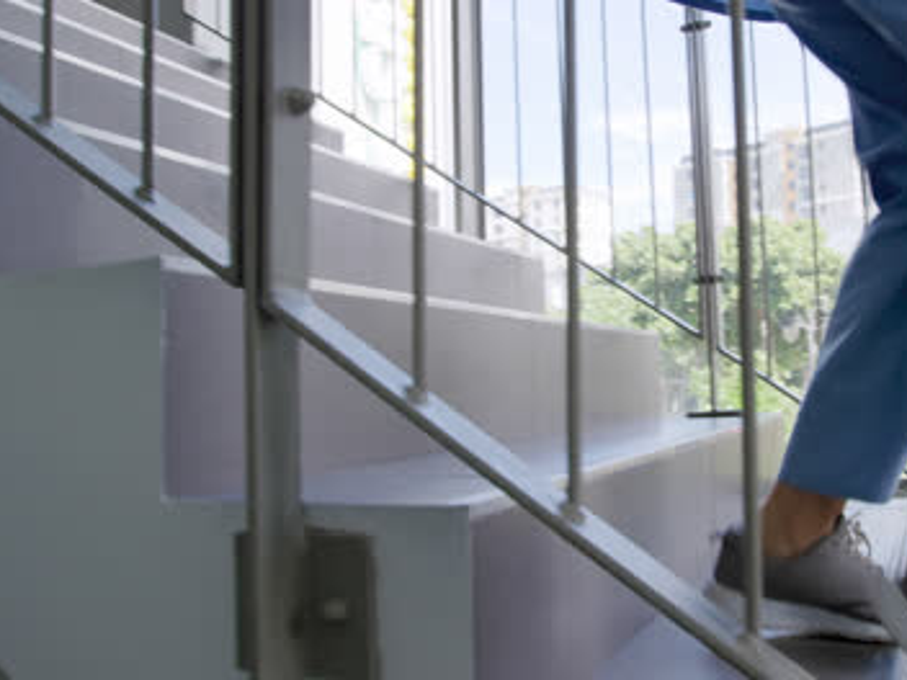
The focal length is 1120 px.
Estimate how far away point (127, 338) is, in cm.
142.3
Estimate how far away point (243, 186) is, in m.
1.405
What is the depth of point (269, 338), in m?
1.393
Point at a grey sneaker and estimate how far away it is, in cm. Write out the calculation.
Position in the image: (807, 588)
Endpoints: (715, 578), (869, 593)
Span in the image = sqrt((869 - 715)^2 + (593 - 578)^2) = 155 px
Physical span ≈ 20.4 cm
Distance = focal length * physical span / span in the image = 1120 * 20.4 / 155 = 147.4 cm
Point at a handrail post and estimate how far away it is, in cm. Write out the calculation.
Position in the image: (704, 194)
Endpoints: (689, 9), (715, 410)
Span in the image = sqrt((715 - 689)^2 + (410 - 9)^2) = 402 px
Physical span ≈ 95.9 cm
Distance = focal length * physical span / span in the image = 1120 * 95.9 / 402 = 267.2 cm
